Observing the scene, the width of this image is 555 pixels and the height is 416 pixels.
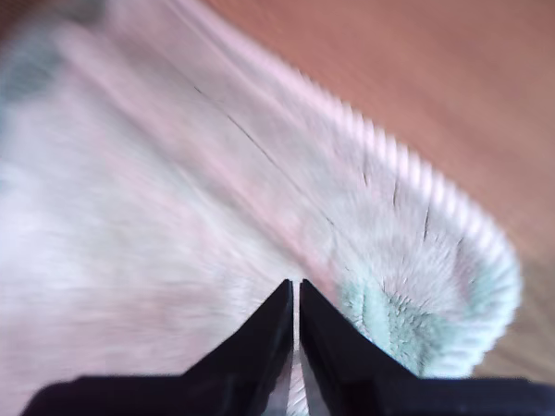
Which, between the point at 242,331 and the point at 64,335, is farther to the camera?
the point at 64,335

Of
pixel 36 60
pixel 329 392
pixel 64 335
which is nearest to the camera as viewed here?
pixel 329 392

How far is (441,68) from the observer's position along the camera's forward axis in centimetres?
18.7

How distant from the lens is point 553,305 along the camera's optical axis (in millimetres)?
156

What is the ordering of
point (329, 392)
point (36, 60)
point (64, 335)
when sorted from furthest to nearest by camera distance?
point (36, 60) → point (64, 335) → point (329, 392)

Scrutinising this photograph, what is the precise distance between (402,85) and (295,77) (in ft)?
0.169

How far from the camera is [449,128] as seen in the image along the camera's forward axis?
181mm

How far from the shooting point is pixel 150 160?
8.49 inches

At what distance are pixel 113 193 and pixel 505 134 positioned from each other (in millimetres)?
185

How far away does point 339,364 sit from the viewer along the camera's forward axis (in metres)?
0.082

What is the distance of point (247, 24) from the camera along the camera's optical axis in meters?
0.219

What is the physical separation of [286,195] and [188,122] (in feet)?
0.218

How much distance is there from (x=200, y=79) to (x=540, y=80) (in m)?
0.159

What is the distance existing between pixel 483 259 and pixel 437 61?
9.0cm

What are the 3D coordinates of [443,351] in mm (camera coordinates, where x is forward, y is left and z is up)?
(163, -65, -56)

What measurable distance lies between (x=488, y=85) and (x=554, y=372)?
118 mm

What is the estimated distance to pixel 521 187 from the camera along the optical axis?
168 millimetres

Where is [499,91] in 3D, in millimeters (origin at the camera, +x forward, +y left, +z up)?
(178, -96, 50)

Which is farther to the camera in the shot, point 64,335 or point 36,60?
point 36,60

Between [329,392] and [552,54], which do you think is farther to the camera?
[552,54]

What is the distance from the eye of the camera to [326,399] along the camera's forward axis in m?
0.086

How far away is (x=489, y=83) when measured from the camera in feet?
0.591

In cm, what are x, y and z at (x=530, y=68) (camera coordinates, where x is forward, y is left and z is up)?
(17.7, -10.8, 6.0)
